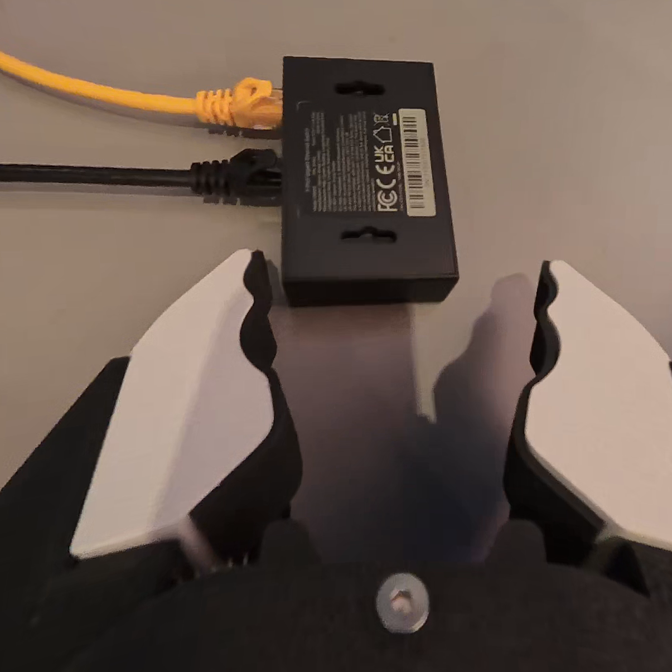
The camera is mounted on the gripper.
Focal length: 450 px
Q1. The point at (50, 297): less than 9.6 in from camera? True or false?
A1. true

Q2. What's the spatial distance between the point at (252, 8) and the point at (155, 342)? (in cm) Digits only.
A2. 16.2

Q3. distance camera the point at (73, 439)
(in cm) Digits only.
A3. 7.9

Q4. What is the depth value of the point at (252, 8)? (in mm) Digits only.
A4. 181

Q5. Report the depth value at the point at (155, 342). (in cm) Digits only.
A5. 9.7

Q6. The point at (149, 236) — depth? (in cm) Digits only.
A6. 16.1

